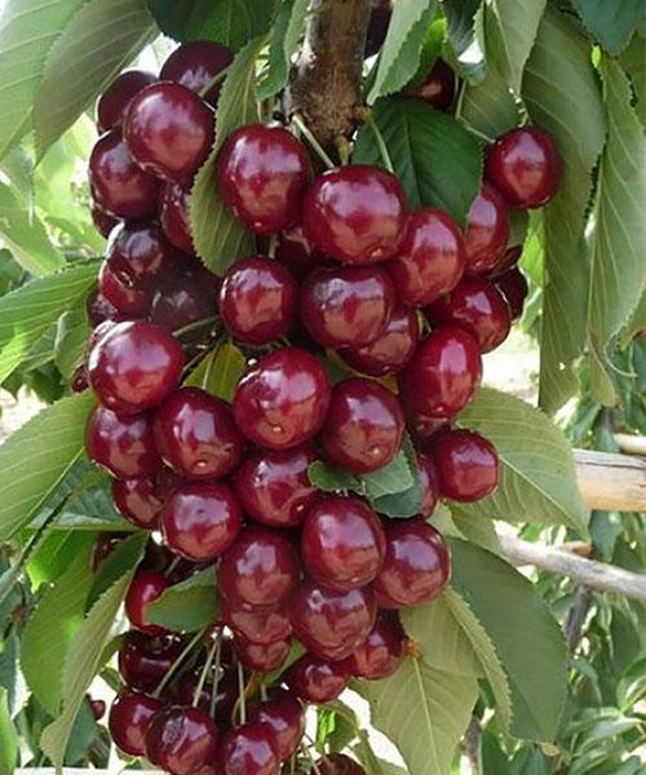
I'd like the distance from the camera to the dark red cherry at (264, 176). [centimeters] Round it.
About 42 cm
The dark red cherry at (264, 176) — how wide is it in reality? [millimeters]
About 27 mm
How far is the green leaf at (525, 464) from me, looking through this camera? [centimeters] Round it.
About 51 cm
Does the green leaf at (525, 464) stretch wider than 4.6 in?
No
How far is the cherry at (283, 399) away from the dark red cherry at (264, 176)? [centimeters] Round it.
About 5 cm
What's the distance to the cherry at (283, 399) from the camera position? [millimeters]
About 414 mm
